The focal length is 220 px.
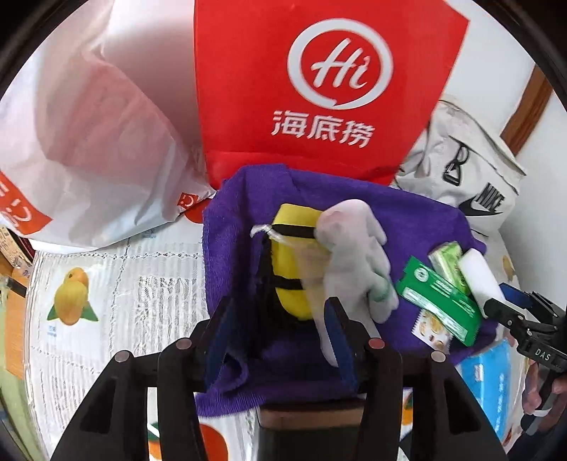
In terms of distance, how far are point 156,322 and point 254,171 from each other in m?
0.171

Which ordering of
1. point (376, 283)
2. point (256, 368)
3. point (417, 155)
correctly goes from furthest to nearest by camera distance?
point (417, 155)
point (376, 283)
point (256, 368)

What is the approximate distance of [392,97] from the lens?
139 millimetres

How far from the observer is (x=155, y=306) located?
0.165 meters

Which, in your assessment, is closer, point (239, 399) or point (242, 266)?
point (239, 399)

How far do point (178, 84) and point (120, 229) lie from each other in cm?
18.0

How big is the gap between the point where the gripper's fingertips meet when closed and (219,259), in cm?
5.9

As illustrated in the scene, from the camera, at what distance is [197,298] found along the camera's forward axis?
17.7 cm

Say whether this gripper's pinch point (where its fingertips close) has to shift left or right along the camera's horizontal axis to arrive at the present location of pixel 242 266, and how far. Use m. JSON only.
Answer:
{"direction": "left", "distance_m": 0.029}

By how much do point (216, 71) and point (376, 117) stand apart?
0.144m

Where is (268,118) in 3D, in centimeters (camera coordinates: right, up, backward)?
(-1.0, 11.1, -16.6)

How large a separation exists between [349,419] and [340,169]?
0.743 ft

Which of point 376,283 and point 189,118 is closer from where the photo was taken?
point 376,283

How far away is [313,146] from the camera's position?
19.6 cm

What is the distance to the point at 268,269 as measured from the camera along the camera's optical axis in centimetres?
16.8

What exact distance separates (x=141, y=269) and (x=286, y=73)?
0.698 feet

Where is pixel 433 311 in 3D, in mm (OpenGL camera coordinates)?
(167, -70, -187)

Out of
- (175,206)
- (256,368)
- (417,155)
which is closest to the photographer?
(256,368)

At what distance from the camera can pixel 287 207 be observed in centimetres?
19.6

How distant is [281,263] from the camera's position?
6.71 inches

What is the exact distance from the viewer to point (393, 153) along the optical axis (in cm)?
19.9

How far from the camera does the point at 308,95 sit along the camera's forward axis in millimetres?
145

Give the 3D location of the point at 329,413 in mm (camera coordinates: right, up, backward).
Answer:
(28, -95, -95)

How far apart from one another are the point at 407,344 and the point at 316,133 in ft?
0.737

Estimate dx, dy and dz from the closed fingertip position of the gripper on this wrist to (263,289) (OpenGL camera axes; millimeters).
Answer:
(-12, 2, -31)

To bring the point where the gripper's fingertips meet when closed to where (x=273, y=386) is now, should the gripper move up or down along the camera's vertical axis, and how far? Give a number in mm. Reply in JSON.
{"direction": "down", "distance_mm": 54}

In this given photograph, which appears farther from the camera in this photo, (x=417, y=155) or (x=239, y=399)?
(x=417, y=155)
